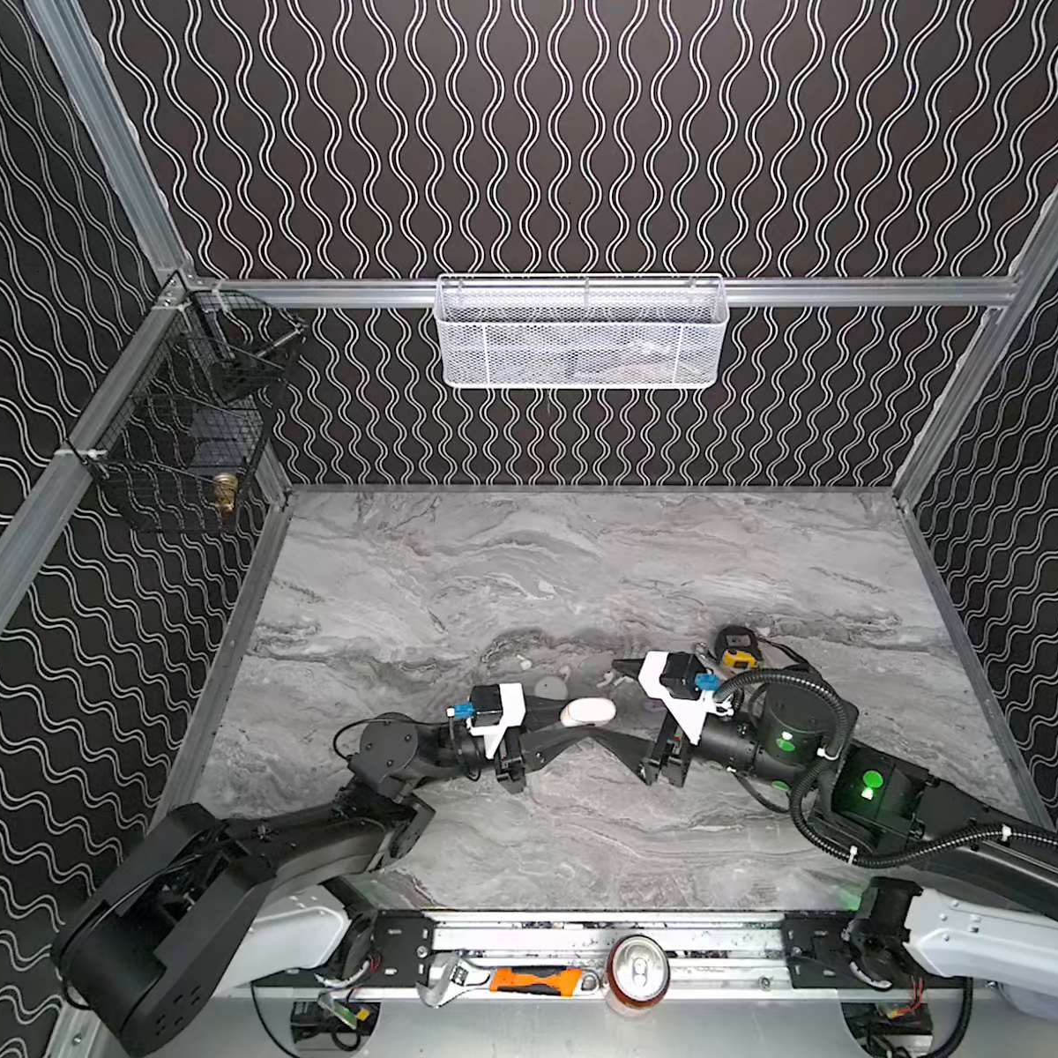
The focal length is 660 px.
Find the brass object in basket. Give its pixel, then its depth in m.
(222, 480), 0.838 m
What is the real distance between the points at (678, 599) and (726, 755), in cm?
50.3
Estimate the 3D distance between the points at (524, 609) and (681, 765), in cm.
52.4
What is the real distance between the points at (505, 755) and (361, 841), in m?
0.149
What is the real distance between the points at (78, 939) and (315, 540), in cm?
79.2
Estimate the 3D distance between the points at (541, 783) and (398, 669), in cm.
27.8
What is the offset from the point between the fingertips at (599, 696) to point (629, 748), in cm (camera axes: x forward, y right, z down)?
-6.2, 2.2, 3.5
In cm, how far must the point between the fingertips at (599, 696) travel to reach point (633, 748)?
7.7
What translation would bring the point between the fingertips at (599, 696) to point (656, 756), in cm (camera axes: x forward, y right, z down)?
-7.7, 4.5, 3.7
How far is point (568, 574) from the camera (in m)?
1.110
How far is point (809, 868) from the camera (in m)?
0.821
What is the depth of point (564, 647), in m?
1.020
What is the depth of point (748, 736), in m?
0.594
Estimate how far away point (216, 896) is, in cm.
43.7
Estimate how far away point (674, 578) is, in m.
1.105
